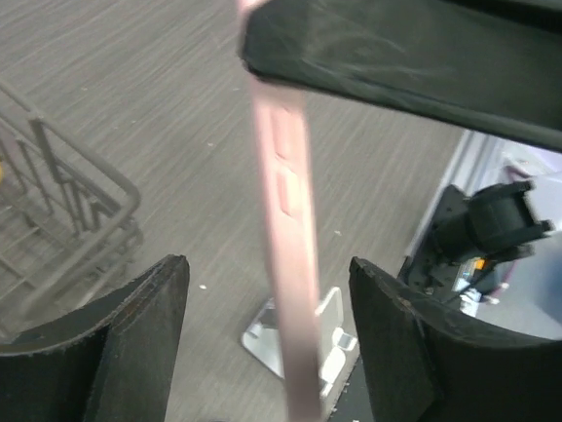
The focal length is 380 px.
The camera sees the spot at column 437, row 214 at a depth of 22 in.
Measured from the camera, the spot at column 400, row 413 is 4 in away.
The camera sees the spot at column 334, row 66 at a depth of 3 in.
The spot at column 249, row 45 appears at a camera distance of 3 in.
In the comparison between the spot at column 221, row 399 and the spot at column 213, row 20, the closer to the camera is the spot at column 221, row 399.
